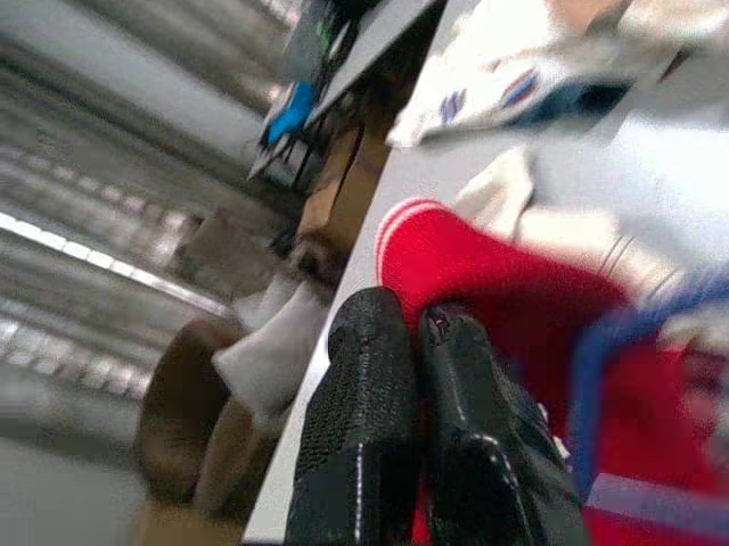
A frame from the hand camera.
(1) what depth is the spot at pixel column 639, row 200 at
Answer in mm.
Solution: 339 mm
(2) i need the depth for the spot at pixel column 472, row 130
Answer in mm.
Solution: 584 mm
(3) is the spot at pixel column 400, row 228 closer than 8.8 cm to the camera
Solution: no
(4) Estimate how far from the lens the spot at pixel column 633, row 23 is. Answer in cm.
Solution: 32 cm
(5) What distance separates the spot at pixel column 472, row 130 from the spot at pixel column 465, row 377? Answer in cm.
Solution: 57 cm
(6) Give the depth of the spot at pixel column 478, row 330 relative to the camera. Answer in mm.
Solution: 73 mm
